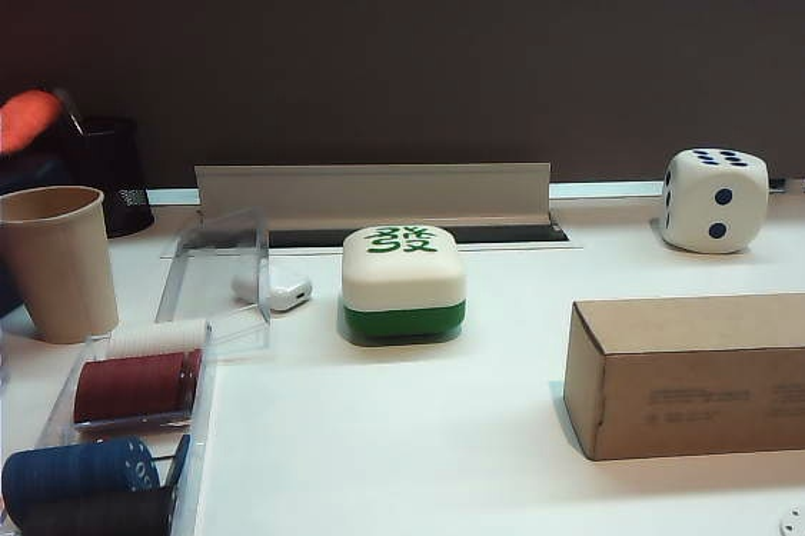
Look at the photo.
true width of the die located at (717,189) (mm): 94
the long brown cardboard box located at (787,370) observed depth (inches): 13.4
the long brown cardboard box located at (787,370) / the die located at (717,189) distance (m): 0.298
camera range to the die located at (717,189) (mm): 588
